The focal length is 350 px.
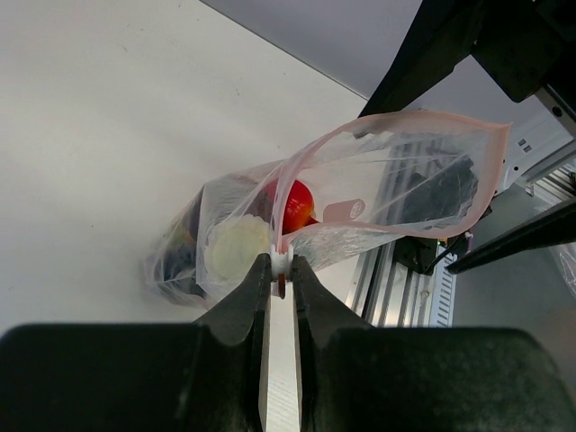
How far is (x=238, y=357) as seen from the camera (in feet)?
0.162

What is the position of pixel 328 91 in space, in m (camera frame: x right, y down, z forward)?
(0.078, -0.254, 0.694)

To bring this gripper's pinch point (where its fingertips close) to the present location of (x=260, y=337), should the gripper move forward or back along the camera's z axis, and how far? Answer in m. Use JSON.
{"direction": "back", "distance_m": 0.067}

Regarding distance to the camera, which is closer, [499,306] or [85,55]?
[85,55]

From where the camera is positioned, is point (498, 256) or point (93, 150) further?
point (93, 150)

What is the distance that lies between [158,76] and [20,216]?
0.296 meters

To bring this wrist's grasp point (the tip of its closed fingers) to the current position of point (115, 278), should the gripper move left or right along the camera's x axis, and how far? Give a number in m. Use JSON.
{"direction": "left", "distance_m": 0.195}

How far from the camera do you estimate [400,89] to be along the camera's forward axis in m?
0.175

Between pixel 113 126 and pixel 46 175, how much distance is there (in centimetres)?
11.3

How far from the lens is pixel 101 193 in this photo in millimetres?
436

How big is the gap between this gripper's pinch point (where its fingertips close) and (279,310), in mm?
313

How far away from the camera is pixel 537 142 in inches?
17.12

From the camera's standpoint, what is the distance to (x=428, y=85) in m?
0.189

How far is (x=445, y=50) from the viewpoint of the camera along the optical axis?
16.7 centimetres

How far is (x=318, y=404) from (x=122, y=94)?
1.857ft

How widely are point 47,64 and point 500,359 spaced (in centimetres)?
63.6

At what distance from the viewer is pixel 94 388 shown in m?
0.030

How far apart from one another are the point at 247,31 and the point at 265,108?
203 millimetres

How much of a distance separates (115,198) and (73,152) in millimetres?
85

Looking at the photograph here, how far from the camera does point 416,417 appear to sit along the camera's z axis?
28 mm

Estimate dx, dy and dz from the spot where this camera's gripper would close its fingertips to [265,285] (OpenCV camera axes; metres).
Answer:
(-0.005, 0.001, -0.040)

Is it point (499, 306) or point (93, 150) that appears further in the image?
point (499, 306)

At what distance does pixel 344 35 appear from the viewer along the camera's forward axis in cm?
71.4

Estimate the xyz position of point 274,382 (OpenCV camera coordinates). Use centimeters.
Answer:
(-1.7, 18.9, 40.3)

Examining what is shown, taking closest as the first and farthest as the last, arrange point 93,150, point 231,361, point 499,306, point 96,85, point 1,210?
1. point 231,361
2. point 1,210
3. point 93,150
4. point 96,85
5. point 499,306

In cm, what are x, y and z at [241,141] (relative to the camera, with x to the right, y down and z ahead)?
(-7.5, -12.3, 55.5)

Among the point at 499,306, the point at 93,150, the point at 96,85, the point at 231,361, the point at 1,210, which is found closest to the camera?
the point at 231,361
